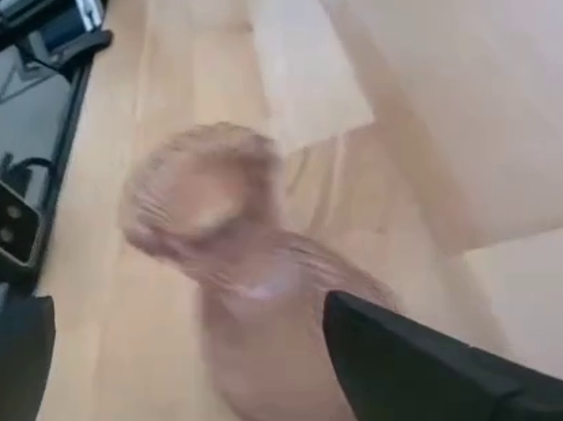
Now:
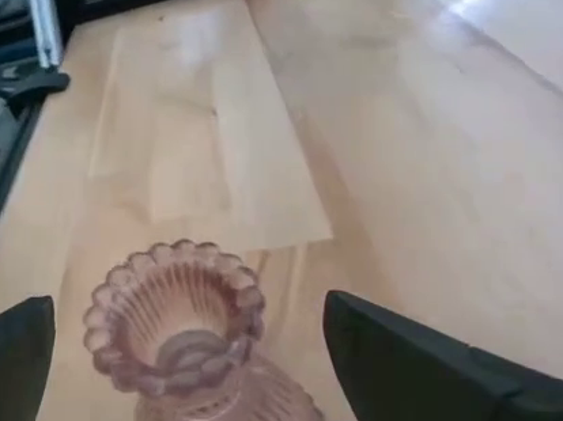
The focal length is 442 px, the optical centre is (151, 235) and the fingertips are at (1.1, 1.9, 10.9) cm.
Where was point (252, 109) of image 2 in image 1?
[288, 14]
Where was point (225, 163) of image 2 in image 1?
[263, 74]
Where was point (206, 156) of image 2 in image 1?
[244, 72]
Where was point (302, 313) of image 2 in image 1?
[346, 196]
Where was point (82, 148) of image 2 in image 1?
[128, 95]
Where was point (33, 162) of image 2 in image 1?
[88, 117]
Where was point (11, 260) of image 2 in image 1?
[79, 207]
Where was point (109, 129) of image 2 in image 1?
[151, 70]
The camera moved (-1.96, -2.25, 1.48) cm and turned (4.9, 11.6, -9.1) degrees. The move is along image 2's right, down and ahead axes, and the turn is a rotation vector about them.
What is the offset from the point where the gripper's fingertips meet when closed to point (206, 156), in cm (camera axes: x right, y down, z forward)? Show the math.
In image 1: (244, 72)
Lens distortion: small
With the camera's turn undone = (244, 72) rotated by (-4.9, -11.6, 9.1) degrees = (173, 126)
Disparity in x = 173 - 206 = -33 px
Pixels from centre = 173 - 151 = 22 px
Depth = (focal length · move right - pixels from centre · move ahead) / disparity = (442 · (-1.96) - 22 · 1.48) / (-33) = (-866.32 - 32.56) / (-33) = -898.88 / (-33) = 27.2 cm
Right of the camera = (x - centre x) · depth / focal length = (206 - 151) · 27.2 / 442 = 3.4 cm
Down from the camera = (y - centre y) · depth / focal length = (156 - 235) · 27.2 / 442 = -4.9 cm
Offset = (right, down, depth) - fingertips = (3.4, -4.9, 27.2) - (1.1, 1.9, 10.9) = (2.3, -6.8, 16.3) cm
Would closing now pinch that exact spot? no
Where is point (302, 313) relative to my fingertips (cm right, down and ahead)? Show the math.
In image 1: (346, 196)
Lens distortion: small
With the camera's turn undone = (346, 196) rotated by (-4.9, -11.6, 9.1) degrees = (247, 258)
Disparity in x = 247 - 302 = -55 px
Pixels from centre = 247 - 151 = 96 px
Depth = (focal length · move right - pixels from centre · move ahead) / disparity = (442 · (-1.96) - 96 · 1.48) / (-55) = (-866.32 - 142.08) / (-55) = -1008.4 / (-55) = 18.3 cm
Right of the camera = (x - centre x) · depth / focal length = (302 - 151) · 18.3 / 442 = 6.3 cm
Down from the camera = (y - centre y) · depth / focal length = (313 - 235) · 18.3 / 442 = 3.2 cm
Offset = (right, down, depth) - fingertips = (6.3, 3.2, 18.3) - (1.1, 1.9, 10.9) = (5.2, 1.3, 7.4) cm
Would closing now pinch that exact spot? no
